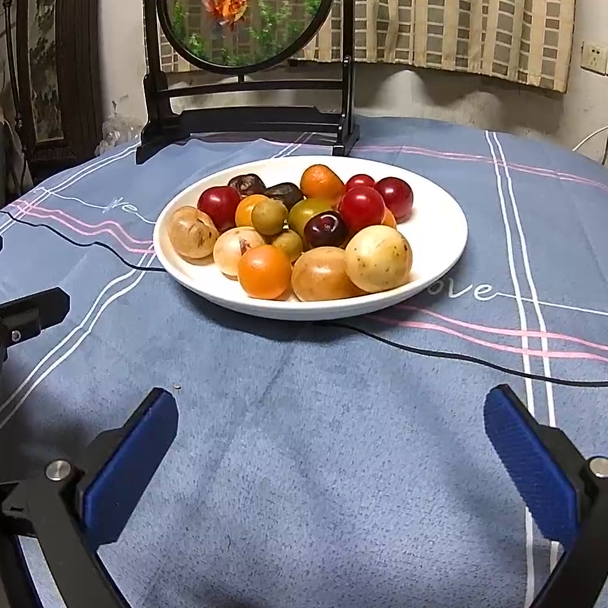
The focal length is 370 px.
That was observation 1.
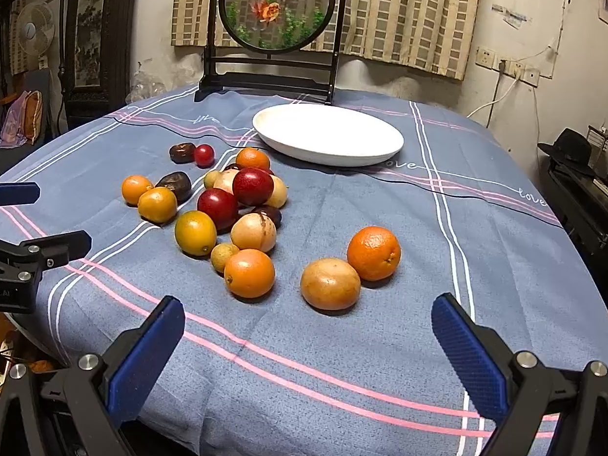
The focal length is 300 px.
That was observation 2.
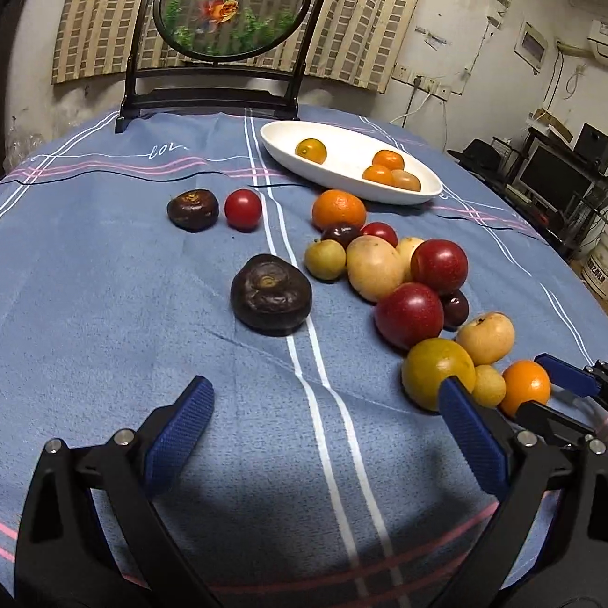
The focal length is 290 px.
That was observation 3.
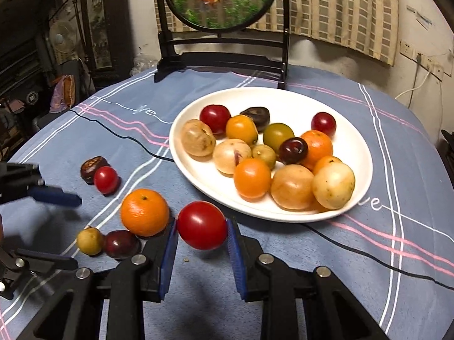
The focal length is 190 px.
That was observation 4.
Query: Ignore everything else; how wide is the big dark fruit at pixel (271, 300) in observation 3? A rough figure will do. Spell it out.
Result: forty-six millimetres
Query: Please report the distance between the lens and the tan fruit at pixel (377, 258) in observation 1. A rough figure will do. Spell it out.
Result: two hundred one millimetres
